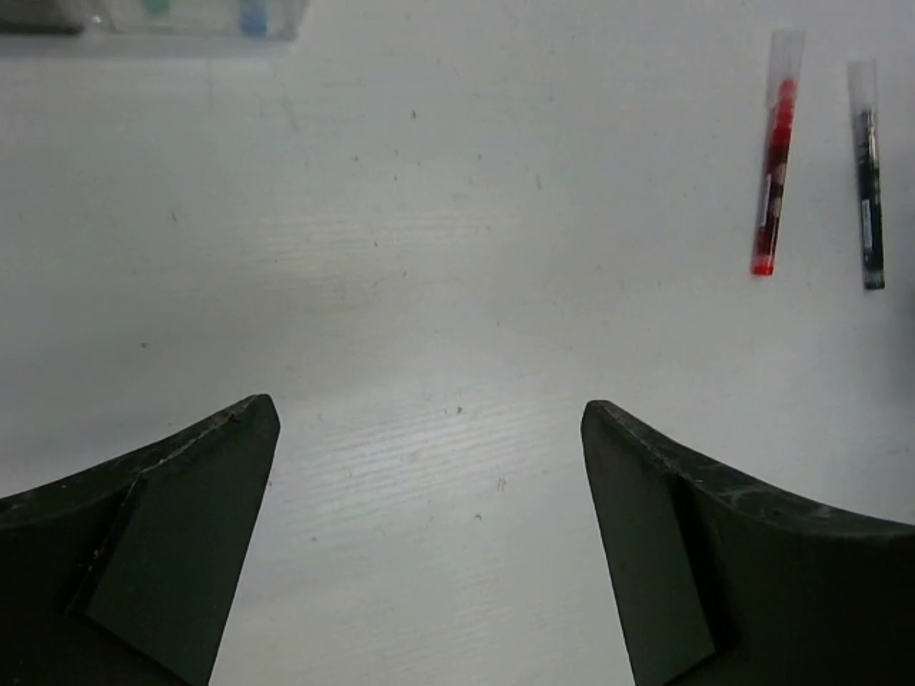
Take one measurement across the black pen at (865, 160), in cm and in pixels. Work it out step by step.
Real span: about 14.2 cm
Opposite edges: (862, 62), (871, 289)
Apparent span = sqrt((871 - 862)^2 + (289 - 62)^2) = 227 px
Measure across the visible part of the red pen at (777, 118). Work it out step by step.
Real span: about 14.5 cm
Opposite edges: (758, 275), (789, 30)
Apparent span = sqrt((789 - 758)^2 + (275 - 30)^2) = 247 px
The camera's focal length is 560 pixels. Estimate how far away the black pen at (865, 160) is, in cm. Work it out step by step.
Depth = focal length * real span / apparent span = 560 * 14.2 / 227 = 35.0 cm
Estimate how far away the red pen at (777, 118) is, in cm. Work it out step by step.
Depth = focal length * real span / apparent span = 560 * 14.5 / 247 = 32.9 cm
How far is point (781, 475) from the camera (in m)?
0.35
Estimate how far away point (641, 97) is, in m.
0.29
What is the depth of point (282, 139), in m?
0.23
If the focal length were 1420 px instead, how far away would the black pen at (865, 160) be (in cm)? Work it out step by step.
Depth = focal length * real span / apparent span = 1420 * 14.2 / 227 = 88.8 cm
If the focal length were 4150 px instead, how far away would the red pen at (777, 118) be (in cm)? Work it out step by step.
Depth = focal length * real span / apparent span = 4150 * 14.5 / 247 = 243.6 cm
